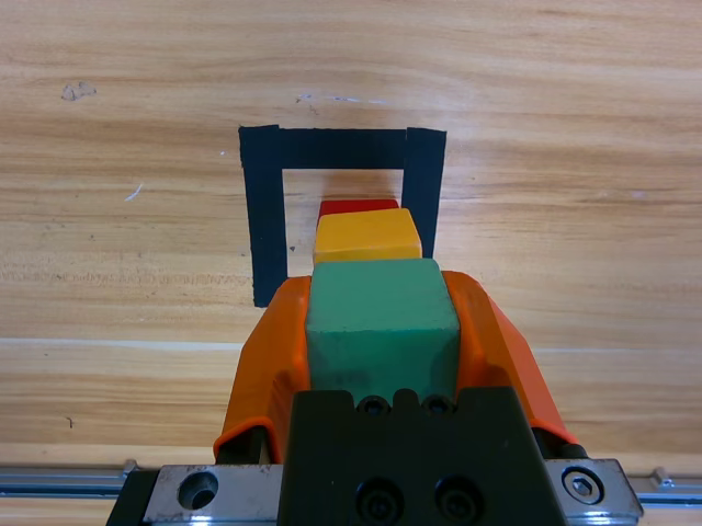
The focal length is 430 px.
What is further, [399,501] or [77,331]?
[77,331]

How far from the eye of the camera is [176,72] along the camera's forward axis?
0.202 meters

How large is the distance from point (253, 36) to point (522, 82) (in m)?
0.127

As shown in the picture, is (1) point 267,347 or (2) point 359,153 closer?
(1) point 267,347

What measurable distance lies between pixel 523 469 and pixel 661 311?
0.824 ft

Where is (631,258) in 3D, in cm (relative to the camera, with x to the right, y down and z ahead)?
(16.0, -0.5, 24.3)

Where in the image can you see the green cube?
(382, 324)

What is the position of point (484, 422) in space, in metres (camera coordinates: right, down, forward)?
(0.023, 0.027, 0.074)

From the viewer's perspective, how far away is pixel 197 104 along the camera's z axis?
208mm

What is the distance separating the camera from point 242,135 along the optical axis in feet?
0.704

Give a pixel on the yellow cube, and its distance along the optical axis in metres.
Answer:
(365, 236), 0.160 metres

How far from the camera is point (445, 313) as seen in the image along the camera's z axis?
11.7 cm

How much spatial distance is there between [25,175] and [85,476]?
22.1 centimetres

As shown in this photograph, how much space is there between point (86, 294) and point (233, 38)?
17.0cm

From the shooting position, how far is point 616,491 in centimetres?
7.2

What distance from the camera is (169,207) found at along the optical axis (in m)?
0.231

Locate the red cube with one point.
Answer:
(359, 206)

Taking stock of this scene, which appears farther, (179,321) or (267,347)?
(179,321)

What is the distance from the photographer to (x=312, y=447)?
2.78 inches

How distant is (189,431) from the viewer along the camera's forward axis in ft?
0.991

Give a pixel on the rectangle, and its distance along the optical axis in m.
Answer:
(260, 208), 0.231 m
